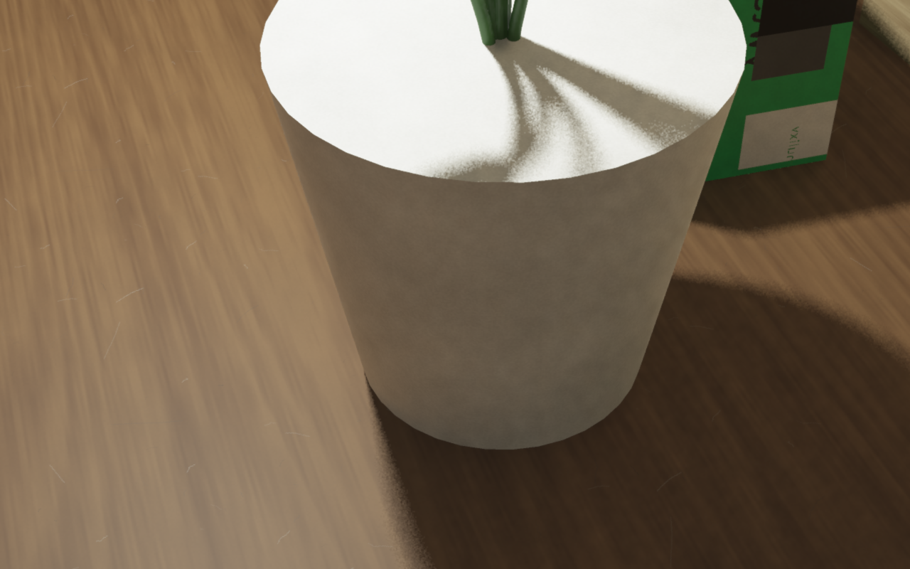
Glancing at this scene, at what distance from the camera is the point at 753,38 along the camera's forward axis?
1.721 ft

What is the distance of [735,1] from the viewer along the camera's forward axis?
51.1cm

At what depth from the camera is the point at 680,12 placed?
421 mm

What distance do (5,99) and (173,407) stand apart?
0.21 meters

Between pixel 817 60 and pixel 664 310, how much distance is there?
4.66 inches

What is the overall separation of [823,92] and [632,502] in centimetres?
20.0

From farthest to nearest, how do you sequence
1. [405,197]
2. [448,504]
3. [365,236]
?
1. [448,504]
2. [365,236]
3. [405,197]

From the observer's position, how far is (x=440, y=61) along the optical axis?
1.325 feet

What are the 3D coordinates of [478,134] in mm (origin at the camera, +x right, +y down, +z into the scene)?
(6, -41, 377)

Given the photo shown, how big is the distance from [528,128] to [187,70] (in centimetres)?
29.8

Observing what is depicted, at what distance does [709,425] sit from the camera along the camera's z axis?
469 millimetres

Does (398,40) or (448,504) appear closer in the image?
(398,40)

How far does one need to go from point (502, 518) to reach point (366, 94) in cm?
14.2

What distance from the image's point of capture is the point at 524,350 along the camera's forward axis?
1.377ft

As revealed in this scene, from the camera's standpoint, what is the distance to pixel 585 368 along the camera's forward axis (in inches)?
17.20

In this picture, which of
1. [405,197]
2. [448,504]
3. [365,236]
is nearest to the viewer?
[405,197]

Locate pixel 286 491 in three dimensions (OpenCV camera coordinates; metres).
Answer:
(-0.055, 0.067, 0.452)

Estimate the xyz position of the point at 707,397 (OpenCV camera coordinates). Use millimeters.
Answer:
(87, 39, 479)

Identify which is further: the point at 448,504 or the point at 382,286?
the point at 448,504

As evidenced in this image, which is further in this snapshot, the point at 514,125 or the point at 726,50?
the point at 726,50

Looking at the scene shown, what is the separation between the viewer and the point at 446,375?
434 mm

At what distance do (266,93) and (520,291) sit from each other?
0.26 m

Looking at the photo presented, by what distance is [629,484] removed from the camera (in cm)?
45.1
